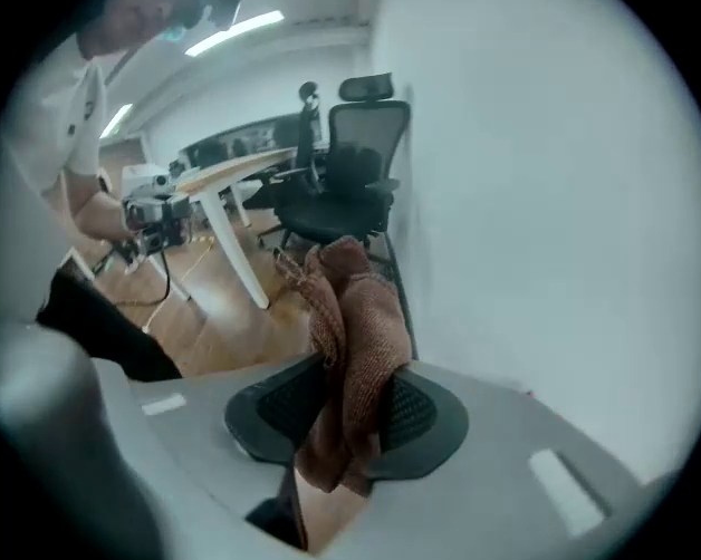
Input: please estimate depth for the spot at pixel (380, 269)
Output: 98.7 cm
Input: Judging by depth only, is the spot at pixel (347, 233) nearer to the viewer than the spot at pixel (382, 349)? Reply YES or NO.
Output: NO
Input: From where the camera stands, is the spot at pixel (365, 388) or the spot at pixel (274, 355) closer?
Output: the spot at pixel (365, 388)
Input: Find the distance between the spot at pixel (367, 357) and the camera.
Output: 8.2 cm
